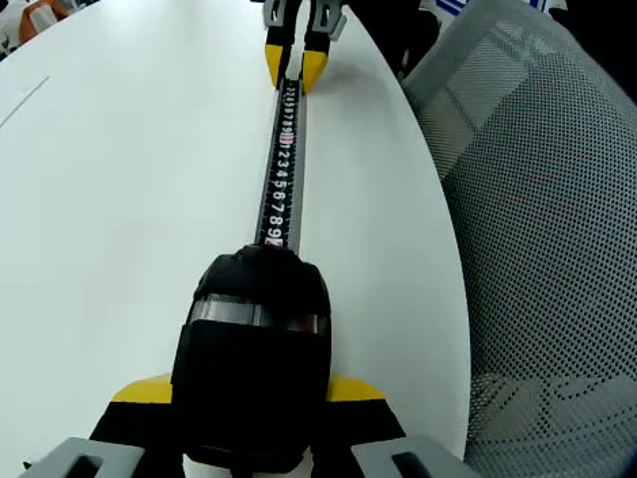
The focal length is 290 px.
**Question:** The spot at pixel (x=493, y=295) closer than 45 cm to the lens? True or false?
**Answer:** True

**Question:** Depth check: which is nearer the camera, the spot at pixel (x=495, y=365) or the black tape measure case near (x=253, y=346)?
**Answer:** black tape measure case near (x=253, y=346)

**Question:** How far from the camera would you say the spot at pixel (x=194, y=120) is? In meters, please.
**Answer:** 0.235

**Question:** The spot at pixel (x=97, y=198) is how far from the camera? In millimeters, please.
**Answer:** 178

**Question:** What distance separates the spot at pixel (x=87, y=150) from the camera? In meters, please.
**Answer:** 0.205

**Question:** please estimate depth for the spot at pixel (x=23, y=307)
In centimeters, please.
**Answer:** 12.2

